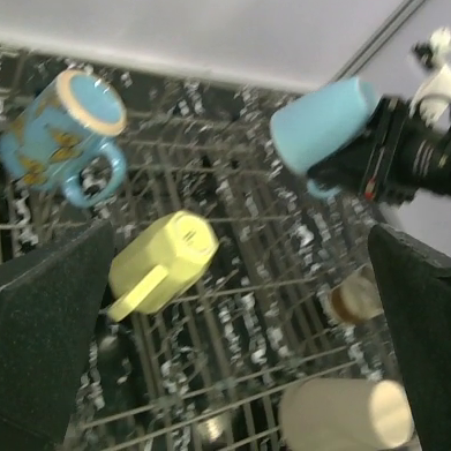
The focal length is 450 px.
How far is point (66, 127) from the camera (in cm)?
44.0
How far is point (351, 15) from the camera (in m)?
0.942
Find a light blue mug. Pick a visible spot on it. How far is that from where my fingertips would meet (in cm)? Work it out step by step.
Where the fingertips would meet: pixel (241, 237), depth ≈ 14.9 cm
Light blue mug: pixel (69, 127), depth ≈ 43.9 cm
Ahead = object depth − fingertip depth = 43.9 − 14.9 = 29.0 cm
Right of the fingertips ≈ -17.2 cm
Down from the fingertips ≈ -6.9 cm
Straight-line distance = √(ahead² + right² + down²) = √(29.0² + (-17.2)² + (-6.9)²) = 34.4 cm
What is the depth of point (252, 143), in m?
0.855
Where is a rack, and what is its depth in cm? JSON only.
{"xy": [188, 376], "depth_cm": 53.9}
